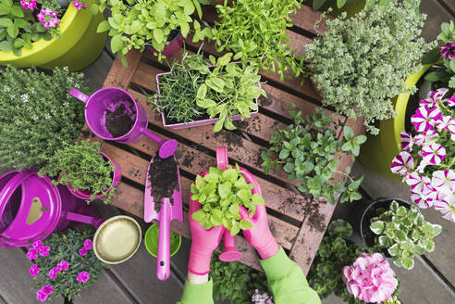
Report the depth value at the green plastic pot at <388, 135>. approx. 0.752 m
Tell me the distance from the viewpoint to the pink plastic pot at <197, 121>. approx. 0.688 m
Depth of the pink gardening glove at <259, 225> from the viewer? approx. 0.683 m
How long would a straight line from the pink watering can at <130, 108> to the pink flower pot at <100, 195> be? approx. 0.193 m
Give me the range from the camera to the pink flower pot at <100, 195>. approx. 0.730 m
